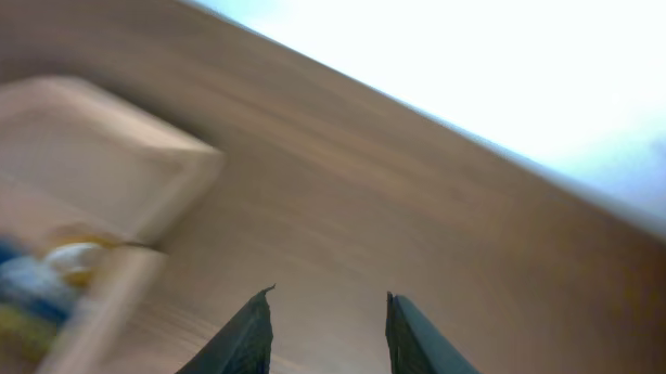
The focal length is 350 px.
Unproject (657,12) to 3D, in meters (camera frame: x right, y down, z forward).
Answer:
(0.280, -0.151, 0.302)

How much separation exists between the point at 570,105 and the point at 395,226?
0.864 feet

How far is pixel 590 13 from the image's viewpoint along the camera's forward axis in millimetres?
323

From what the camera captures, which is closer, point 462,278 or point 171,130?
point 171,130

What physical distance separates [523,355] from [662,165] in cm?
31.4

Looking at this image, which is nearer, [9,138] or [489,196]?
[9,138]

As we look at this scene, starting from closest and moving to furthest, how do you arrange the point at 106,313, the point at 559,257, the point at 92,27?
the point at 106,313, the point at 92,27, the point at 559,257

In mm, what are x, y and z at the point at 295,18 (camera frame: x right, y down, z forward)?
(-51, -228, 472)

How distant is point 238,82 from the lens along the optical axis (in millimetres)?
491

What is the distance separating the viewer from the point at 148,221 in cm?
41.9

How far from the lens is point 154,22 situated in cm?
48.5

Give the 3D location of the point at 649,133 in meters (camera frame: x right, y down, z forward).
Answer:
(0.383, -0.064, 0.423)

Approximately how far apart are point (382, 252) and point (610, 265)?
0.382 meters

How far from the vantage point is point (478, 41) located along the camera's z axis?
1.302 ft

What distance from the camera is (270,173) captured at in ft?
1.536

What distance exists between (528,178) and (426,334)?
575mm

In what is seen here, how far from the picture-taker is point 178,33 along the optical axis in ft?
1.607

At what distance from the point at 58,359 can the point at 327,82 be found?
1.521 ft

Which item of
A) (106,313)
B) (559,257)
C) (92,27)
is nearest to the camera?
(106,313)

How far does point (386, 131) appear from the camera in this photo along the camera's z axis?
0.525m

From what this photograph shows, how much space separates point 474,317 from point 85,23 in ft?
2.162

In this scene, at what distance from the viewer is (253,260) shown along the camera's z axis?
1.427ft

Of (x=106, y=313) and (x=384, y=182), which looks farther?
(x=384, y=182)
